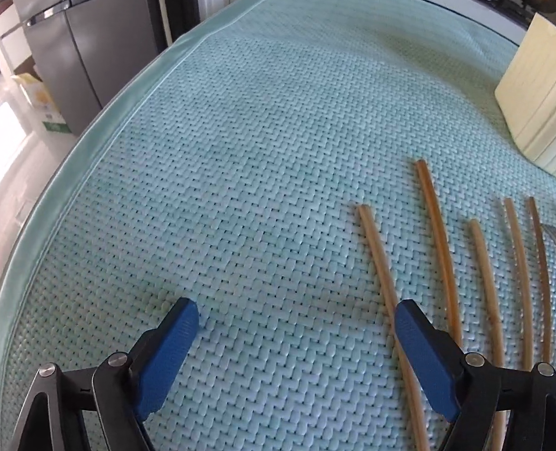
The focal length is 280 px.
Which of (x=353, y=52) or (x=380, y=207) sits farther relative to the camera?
(x=353, y=52)

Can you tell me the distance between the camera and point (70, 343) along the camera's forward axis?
10.5 cm

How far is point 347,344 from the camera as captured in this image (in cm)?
11.1

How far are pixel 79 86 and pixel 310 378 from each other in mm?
1295

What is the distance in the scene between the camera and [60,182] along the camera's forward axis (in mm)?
152

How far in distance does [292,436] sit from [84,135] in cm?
24.0

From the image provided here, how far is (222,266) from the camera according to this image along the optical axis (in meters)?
0.128

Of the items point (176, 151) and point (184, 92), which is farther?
point (184, 92)

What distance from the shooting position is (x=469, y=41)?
30.7 centimetres

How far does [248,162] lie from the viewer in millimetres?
158

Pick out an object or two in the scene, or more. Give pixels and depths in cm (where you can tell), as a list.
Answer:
- light blue woven mat (253,133): 16.9 cm
- fridge (87,21)

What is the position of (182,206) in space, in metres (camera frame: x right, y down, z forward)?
(-0.052, -0.010, 0.144)

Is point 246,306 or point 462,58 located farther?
point 462,58

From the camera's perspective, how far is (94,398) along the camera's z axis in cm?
5.1

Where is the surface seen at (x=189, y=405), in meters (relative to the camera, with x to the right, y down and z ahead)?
(-0.040, 0.077, 0.097)

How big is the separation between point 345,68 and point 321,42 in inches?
2.20

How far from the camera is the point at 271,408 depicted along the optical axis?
3.84 inches

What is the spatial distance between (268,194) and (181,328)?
0.268 ft
